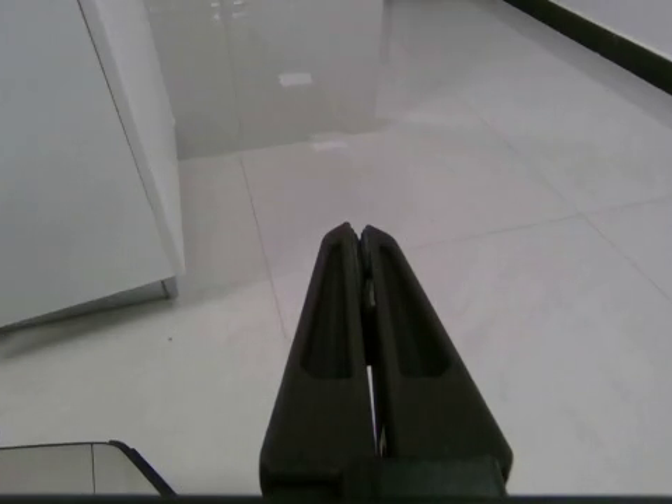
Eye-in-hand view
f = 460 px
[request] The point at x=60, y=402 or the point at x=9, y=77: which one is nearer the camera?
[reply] The point at x=9, y=77
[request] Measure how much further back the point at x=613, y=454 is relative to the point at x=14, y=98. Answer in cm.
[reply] 18.1cm
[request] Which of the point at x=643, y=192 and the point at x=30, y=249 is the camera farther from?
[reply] The point at x=643, y=192
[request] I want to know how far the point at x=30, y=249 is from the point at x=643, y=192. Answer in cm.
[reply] 130.0cm
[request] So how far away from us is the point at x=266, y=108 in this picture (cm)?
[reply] 123.2cm
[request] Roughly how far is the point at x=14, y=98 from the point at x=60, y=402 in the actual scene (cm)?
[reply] 50.3cm
